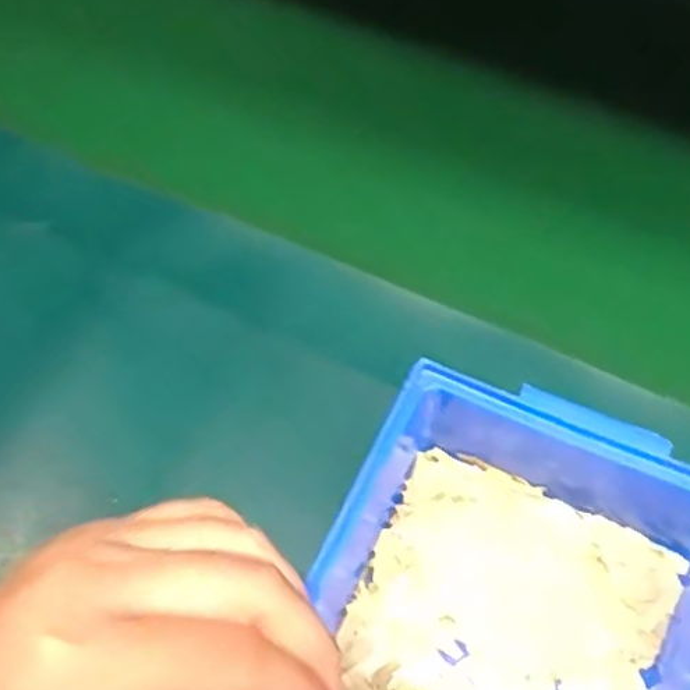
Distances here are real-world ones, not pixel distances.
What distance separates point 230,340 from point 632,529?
185 millimetres

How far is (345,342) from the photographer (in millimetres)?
371

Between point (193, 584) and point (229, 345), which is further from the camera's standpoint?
point (229, 345)

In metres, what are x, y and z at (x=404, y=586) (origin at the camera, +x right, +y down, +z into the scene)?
(0.022, 0.087, 0.301)

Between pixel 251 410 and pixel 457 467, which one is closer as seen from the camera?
pixel 457 467

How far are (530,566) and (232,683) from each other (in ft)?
0.490

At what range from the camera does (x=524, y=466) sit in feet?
1.048

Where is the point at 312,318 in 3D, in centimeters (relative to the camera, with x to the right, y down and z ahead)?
(-1.4, -1.1, 37.5)

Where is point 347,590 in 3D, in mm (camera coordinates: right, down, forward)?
(1, 89, 301)

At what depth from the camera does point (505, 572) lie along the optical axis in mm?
299

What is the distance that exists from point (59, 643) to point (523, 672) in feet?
0.573

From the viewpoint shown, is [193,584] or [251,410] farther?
[251,410]

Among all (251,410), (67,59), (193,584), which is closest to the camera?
(193,584)

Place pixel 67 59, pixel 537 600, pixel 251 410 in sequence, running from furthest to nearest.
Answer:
1. pixel 67 59
2. pixel 251 410
3. pixel 537 600

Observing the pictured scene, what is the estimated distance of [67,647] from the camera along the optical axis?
0.574 ft

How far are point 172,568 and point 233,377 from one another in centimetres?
18.2

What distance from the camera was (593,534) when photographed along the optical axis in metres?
0.304

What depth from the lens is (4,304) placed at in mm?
387

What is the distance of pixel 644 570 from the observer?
299 mm

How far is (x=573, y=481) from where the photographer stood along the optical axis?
313 millimetres

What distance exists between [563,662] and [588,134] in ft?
0.843

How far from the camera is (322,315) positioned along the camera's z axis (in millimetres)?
374

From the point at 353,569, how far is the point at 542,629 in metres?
0.070
